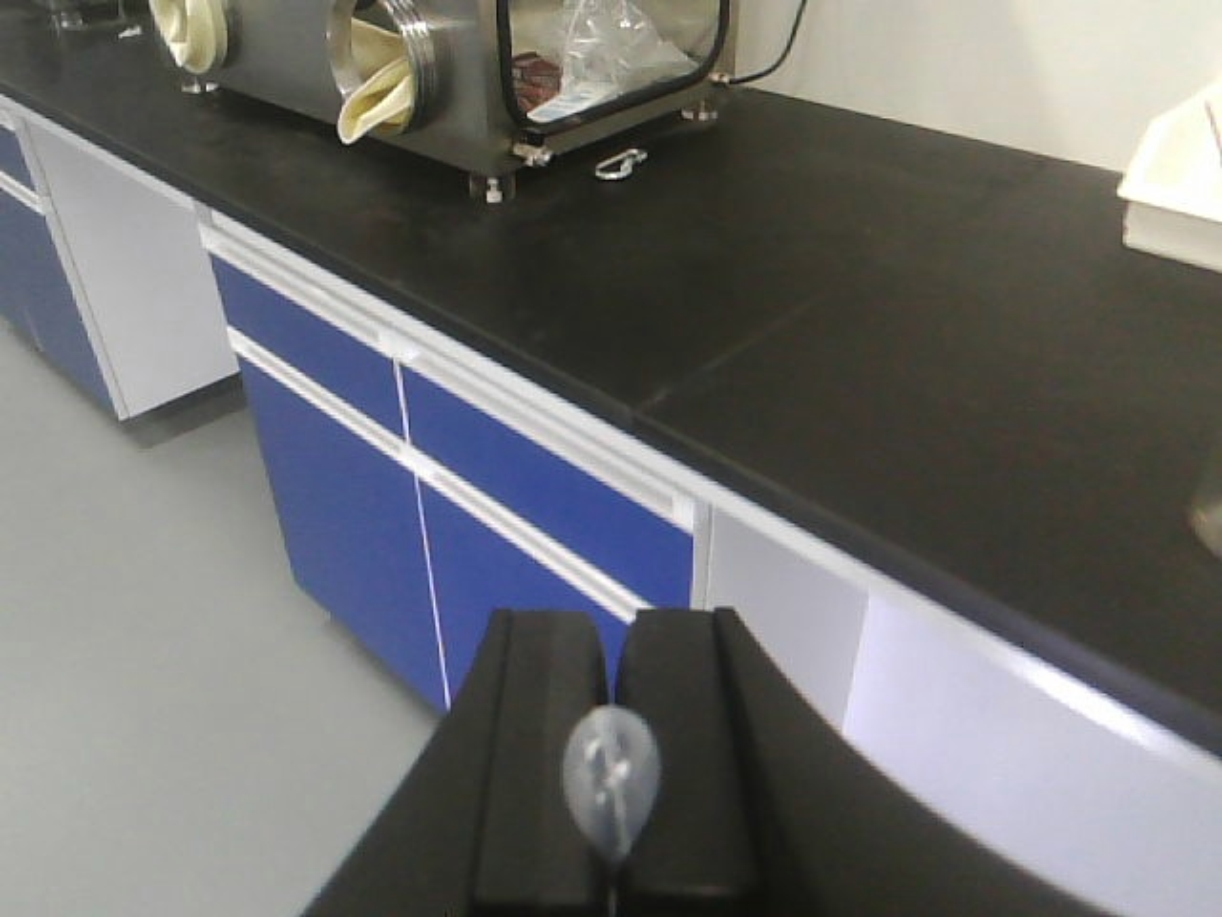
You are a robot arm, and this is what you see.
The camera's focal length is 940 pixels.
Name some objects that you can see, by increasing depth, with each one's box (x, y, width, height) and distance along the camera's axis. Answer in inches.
white plastic container: [1117, 82, 105, 189]; 32.5 in
blue cabinet: [403, 371, 290, 237]; 32.5 in
stainless steel glove box: [151, 0, 584, 181]; 37.5 in
blue cabinet: [422, 485, 204, 210]; 40.7 in
clear plastic bag: [529, 0, 168, 122]; 44.2 in
blue cabinet: [241, 361, 204, 346]; 48.8 in
blue cabinet: [0, 189, 111, 218]; 76.0 in

